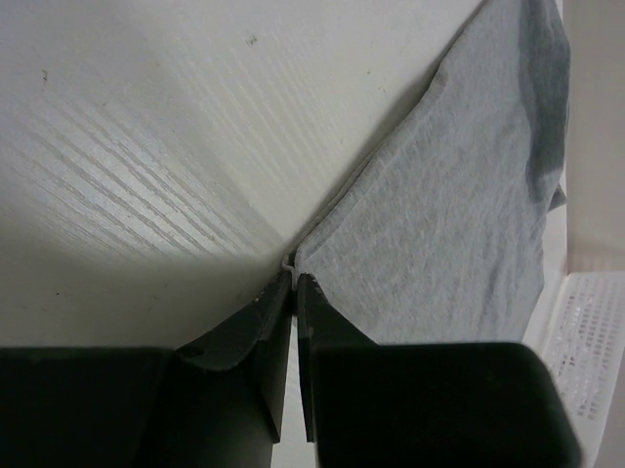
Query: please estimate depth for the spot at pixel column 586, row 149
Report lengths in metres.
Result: Around 0.542 m.
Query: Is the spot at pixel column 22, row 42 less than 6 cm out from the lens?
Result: No.
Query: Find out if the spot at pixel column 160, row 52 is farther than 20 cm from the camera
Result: No.
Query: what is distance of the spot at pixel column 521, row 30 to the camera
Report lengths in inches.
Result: Around 11.9 in.
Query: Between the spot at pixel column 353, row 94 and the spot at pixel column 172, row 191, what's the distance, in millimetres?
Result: Around 94 mm.
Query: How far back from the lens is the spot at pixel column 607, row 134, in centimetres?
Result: Around 50.7 cm.
